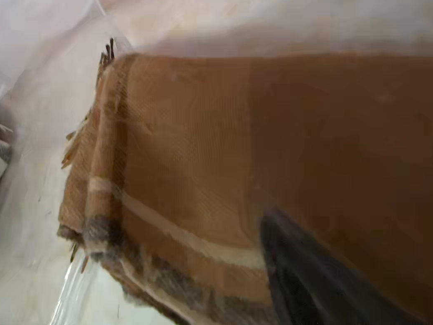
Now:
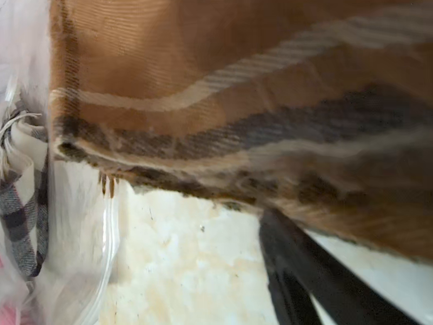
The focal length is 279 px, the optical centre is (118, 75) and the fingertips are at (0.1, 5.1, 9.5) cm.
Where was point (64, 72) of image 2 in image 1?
[112, 161]
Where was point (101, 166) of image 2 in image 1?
[124, 286]
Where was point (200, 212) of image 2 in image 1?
out of view
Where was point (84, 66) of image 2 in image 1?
[130, 162]
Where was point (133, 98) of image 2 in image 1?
[171, 222]
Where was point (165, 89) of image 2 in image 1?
[209, 233]
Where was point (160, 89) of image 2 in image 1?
[203, 230]
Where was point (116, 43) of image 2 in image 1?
[170, 156]
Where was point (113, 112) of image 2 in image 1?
[152, 232]
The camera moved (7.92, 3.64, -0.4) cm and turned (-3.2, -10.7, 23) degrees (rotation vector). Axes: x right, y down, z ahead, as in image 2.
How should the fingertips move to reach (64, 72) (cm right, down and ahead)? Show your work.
In image 1: (112, 161)
Lens distortion: small
With the camera's turn undone = (112, 161) rotated by (3.2, 10.7, -23) degrees = (194, 132)
Shift in x = 194 - 64 = 130 px
Pixels from centre = 194 - 118 = 76 px
Depth = (focal length * move right - pixels from centre * move ahead) / shift = (279 * 7.92 - 76 * (-0.4)) / 130 = (2209.68 - (-30.4)) / 130 = 2240.08 / 130 = 17.2 cm
Right of the camera = (x - centre x) * depth / focal length = (64 - 118) * 17.2 / 279 = -3.3 cm
Down from the camera = (y - centre y) * depth / focal length = (72 - 75) * 17.2 / 279 = -0.2 cm
From the fingertips = (right, down, depth) - fingertips = (-3.3, -0.2, 17.2) - (0.1, 5.1, 9.5) = (-3.4, -5.3, 7.7) cm
Is that point where the fingertips would close? no
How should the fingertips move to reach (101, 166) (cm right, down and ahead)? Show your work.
In image 1: (124, 286)
Lens distortion: small
With the camera's turn undone = (124, 286) rotated by (3.2, 10.7, -23) degrees = (255, 243)
Shift in x = 255 - 101 = 154 px
Pixels from centre = 255 - 118 = 137 px
Depth = (focal length * move right - pixels from centre * move ahead) / shift = (279 * 7.92 - 137 * (-0.4)) / 154 = (2209.68 - (-54.8)) / 154 = 2264.48 / 154 = 14.7 cm
Right of the camera ≈ -0.9 cm
Down from the camera ≈ 4.4 cm
From the fingertips = (right, down, depth) - fingertips = (-0.9, 4.4, 14.7) - (0.1, 5.1, 9.5) = (-1.0, -0.7, 5.2) cm
Is that point where the fingertips would close? no
